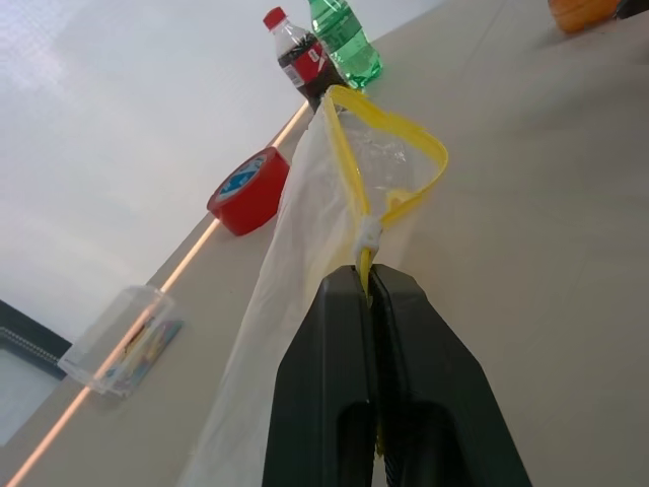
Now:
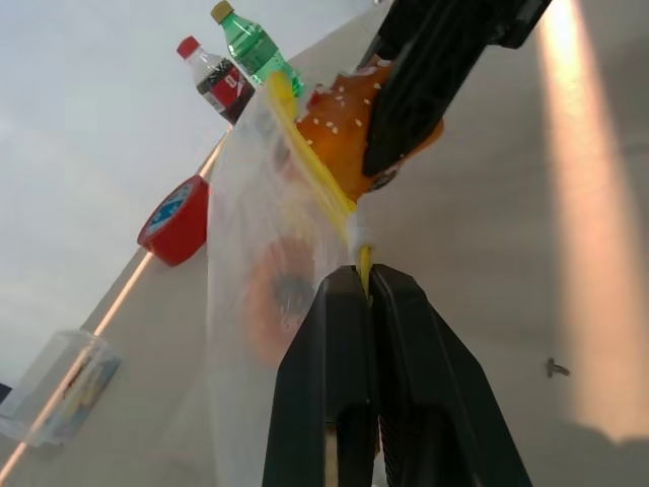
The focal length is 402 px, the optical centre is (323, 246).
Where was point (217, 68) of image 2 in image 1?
[301, 41]
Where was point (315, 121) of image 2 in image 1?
moved
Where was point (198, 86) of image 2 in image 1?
[279, 59]
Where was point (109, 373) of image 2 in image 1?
[170, 334]
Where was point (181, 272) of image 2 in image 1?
[246, 242]
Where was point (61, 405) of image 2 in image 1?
[124, 358]
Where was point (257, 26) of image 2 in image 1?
[343, 3]
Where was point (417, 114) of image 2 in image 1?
moved
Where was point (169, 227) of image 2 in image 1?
[238, 198]
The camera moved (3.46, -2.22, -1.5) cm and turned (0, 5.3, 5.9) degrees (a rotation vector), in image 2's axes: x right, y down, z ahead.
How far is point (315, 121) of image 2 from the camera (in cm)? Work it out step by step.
In image 1: it moved, so can't triangulate
Estimated depth ≈ 14.0 cm
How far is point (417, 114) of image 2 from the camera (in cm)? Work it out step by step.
In image 1: it moved, so can't triangulate
Estimated depth ≈ 13.6 cm
